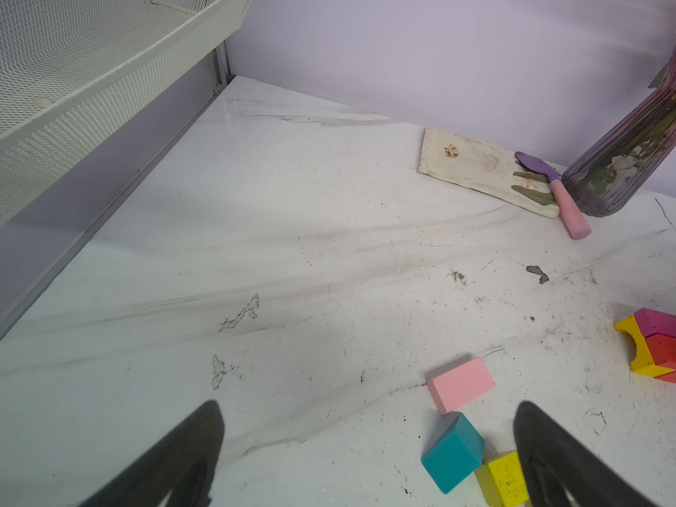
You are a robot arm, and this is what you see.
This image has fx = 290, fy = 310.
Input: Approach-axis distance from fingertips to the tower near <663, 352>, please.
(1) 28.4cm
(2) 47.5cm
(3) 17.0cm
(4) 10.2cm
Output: 3
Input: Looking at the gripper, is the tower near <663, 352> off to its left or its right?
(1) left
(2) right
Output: 2
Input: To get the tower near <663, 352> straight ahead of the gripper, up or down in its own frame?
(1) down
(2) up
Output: 1
